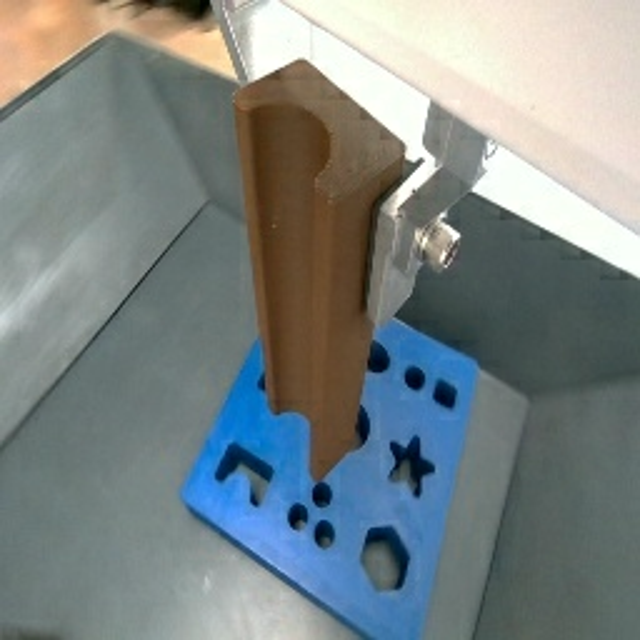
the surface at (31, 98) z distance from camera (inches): 19
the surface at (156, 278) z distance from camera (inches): 21
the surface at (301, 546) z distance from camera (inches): 13
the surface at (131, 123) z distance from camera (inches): 21
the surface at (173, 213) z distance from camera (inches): 22
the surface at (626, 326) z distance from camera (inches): 14
